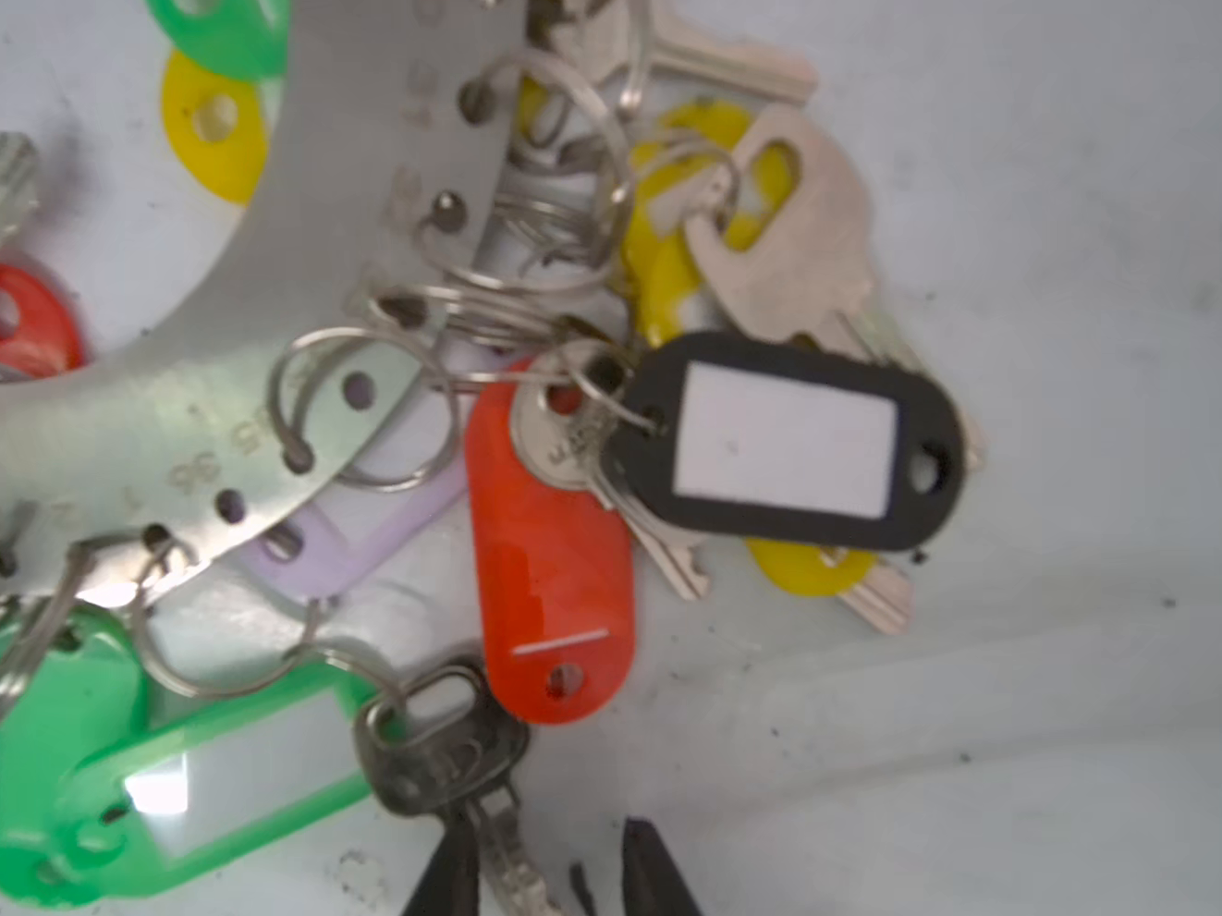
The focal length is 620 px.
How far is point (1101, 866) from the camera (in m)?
0.100
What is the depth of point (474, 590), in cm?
9.2
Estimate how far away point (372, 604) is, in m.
0.093
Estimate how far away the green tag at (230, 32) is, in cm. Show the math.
True size ≈ 1.4 cm
Edge pixels: (165, 32), (287, 32)
Size in pixels = 287 - 165 = 122 px
Depth = focal length × true size / size in pixels = 620 × 1.4 / 122 = 7.1 cm
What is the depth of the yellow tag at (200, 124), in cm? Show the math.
True size ≈ 1.4 cm
Edge pixels: (162, 108), (267, 154)
Size in pixels = √((267 - 162)² + (154 - 108)²) = 115 px
Depth = focal length × true size / size in pixels = 620 × 1.4 / 115 = 7.5 cm
